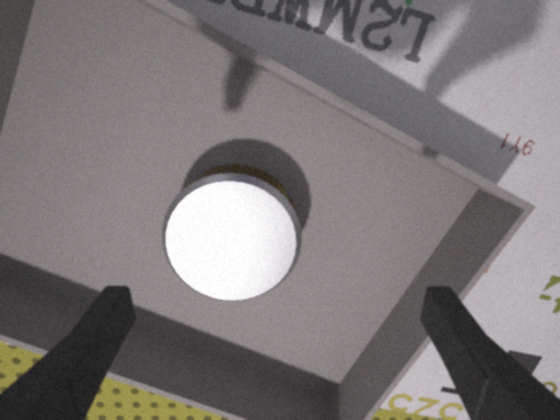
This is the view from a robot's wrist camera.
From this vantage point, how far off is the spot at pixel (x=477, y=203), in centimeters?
approx. 23.3 cm
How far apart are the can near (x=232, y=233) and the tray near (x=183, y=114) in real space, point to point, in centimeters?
approx. 8.1 cm
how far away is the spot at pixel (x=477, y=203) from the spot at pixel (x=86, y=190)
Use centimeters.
approx. 26.0 cm
